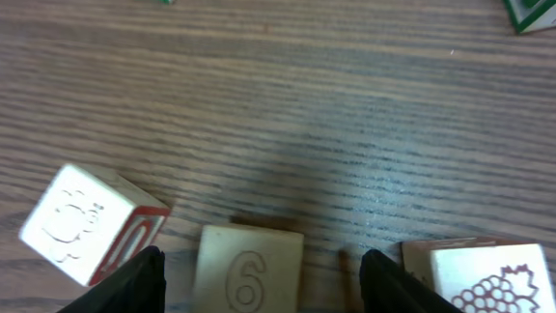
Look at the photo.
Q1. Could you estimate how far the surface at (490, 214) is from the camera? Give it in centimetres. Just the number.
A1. 11.9

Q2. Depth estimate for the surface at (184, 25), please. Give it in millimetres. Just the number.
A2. 148

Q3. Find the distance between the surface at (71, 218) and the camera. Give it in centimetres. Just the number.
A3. 10.2

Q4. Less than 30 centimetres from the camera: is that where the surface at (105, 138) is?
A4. yes

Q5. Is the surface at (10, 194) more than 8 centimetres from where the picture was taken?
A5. yes

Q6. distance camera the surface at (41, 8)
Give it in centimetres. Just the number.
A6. 15.9

